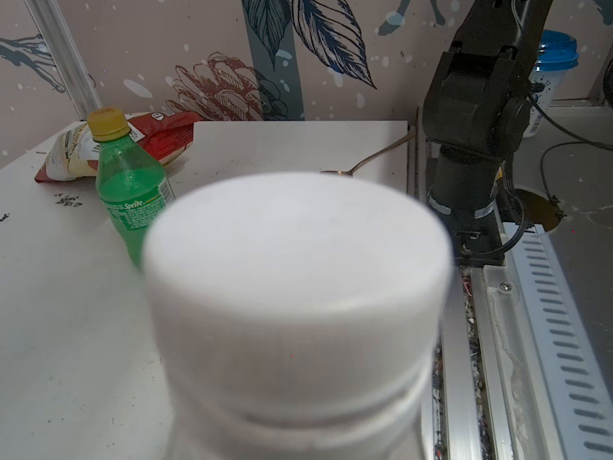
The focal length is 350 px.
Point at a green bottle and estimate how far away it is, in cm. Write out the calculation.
Position in the image: (128, 189)
Opposite edges: (100, 197), (162, 166)
Size in the image = sqrt((162 - 100)^2 + (197 - 166)^2) = 69 px
Physical size ≈ 6.2 cm
Distance from the camera = focal length * physical size / size in the image = 350 * 6.2 / 69 = 31.4 cm
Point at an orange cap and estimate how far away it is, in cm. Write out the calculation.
Position in the image: (107, 124)
Opposite edges: (91, 131), (126, 117)
Size in the image = sqrt((126 - 91)^2 + (131 - 117)^2) = 38 px
Physical size ≈ 3.1 cm
Distance from the camera = focal length * physical size / size in the image = 350 * 3.1 / 38 = 28.6 cm
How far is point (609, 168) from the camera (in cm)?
44.8
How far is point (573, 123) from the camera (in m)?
0.54
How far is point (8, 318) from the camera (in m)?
0.37
